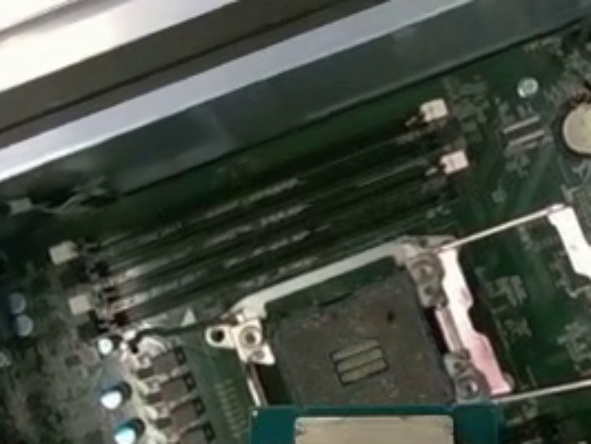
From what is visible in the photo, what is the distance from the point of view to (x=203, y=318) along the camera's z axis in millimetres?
341

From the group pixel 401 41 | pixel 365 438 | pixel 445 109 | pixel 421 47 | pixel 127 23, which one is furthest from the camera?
pixel 127 23

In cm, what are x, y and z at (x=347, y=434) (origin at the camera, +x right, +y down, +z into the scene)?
(1.0, 3.8, 16.1)

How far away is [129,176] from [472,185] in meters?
0.131

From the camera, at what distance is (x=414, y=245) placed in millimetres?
335

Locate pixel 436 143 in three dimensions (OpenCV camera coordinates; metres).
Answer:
(0.053, -0.029, 0.326)

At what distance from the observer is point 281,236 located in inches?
13.37

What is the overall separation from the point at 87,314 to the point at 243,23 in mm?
177

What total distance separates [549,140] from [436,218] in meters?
0.053

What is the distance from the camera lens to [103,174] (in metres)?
0.322

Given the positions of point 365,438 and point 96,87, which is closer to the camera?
point 365,438

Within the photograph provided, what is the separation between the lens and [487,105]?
1.109 ft

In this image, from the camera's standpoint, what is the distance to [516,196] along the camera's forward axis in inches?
13.25

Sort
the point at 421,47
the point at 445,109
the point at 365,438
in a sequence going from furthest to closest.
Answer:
the point at 445,109
the point at 421,47
the point at 365,438

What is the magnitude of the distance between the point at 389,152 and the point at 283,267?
0.060 m

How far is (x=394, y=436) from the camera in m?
0.161

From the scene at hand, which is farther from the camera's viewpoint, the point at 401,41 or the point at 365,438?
the point at 401,41

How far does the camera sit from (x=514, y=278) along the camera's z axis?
0.336 m

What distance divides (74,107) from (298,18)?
5.3cm

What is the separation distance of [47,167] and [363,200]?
0.158m

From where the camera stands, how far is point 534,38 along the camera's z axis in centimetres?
33.8

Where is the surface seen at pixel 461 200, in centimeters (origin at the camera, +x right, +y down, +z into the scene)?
(6.4, -0.8, 33.7)

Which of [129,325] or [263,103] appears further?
[129,325]
